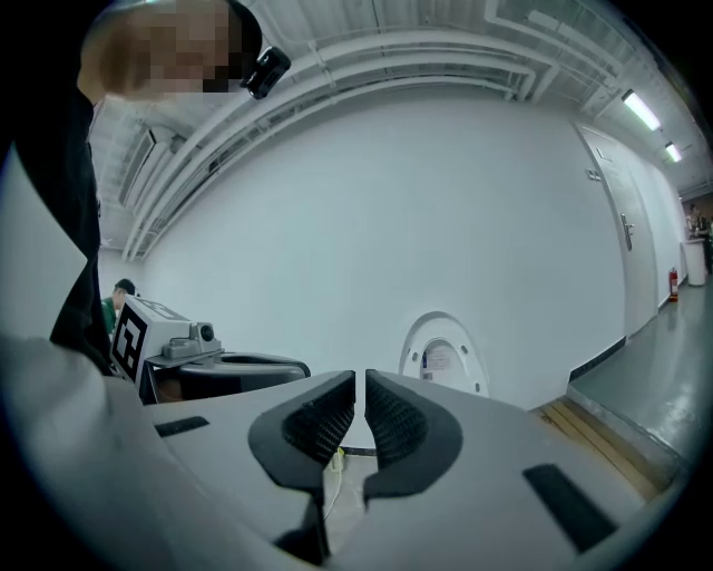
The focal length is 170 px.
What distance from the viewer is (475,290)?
798 millimetres

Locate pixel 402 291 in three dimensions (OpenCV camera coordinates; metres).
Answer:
(0.226, 0.022, 0.885)

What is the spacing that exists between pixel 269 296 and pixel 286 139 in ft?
4.331

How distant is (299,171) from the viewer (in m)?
1.058

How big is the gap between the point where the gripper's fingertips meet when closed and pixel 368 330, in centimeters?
83.9

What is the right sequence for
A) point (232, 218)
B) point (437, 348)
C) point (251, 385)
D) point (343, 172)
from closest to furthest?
point (251, 385)
point (437, 348)
point (343, 172)
point (232, 218)

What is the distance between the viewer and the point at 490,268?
0.778 metres

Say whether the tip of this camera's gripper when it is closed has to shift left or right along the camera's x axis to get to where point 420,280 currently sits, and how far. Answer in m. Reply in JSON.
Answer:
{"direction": "right", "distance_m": 0.325}

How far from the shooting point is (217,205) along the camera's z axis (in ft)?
4.227

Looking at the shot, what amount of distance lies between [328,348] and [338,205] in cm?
88.2

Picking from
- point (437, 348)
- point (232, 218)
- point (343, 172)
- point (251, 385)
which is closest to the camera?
point (251, 385)

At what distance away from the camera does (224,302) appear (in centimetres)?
121.7

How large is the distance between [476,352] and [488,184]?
0.961 metres

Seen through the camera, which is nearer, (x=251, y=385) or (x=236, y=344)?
(x=251, y=385)

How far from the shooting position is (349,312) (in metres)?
0.951

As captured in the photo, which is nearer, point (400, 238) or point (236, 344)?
point (400, 238)

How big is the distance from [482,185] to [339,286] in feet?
3.470

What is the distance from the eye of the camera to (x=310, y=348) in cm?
100.6

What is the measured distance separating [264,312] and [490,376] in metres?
1.511

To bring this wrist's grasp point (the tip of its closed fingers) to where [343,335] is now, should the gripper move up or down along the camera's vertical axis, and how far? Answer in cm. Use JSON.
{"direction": "down", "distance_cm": 22.4}

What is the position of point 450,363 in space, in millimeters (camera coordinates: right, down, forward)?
(445, 373, 735)

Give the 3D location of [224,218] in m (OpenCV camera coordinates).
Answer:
(-1.271, -0.650, 1.252)

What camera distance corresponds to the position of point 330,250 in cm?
98.9

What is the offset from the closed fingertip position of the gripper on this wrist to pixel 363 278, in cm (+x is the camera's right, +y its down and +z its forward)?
(2.4, -10.5, 83.0)

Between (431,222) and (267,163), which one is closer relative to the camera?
(431,222)

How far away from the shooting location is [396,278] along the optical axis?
2.936 feet

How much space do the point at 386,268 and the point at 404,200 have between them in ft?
1.360
